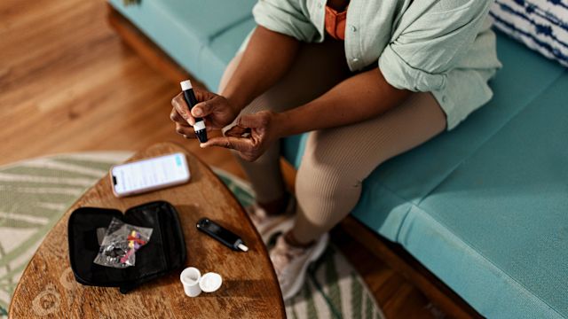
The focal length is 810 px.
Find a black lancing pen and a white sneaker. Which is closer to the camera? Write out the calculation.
Black lancing pen: at (191, 105), depth ≈ 137.4 cm
White sneaker: at (294, 263), depth ≈ 171.8 cm
Comparison: 137.4 < 171.8
Closer to the camera: black lancing pen
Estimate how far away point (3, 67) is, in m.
2.146
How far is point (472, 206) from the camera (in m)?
1.494
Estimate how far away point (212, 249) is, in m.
1.411
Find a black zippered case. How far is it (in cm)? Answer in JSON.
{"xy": [145, 257], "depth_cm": 139.2}
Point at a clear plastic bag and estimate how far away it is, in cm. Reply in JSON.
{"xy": [122, 244], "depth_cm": 140.5}
